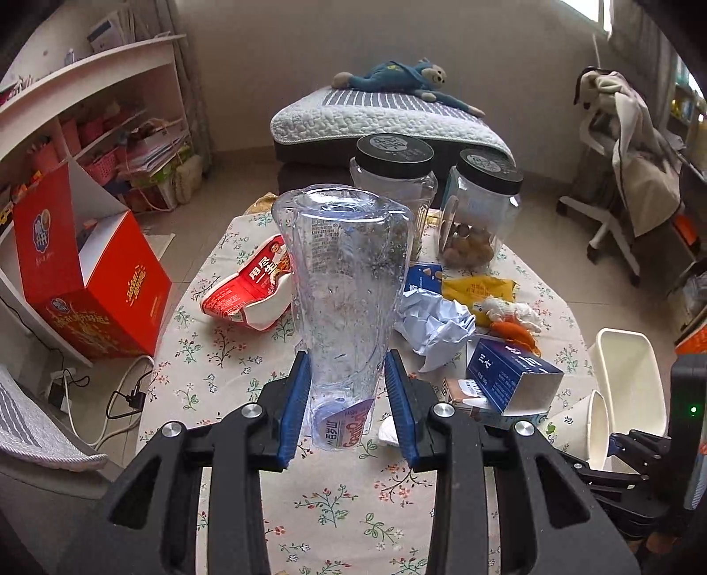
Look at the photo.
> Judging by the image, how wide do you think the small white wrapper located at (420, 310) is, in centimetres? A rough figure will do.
Roughly 7 cm.
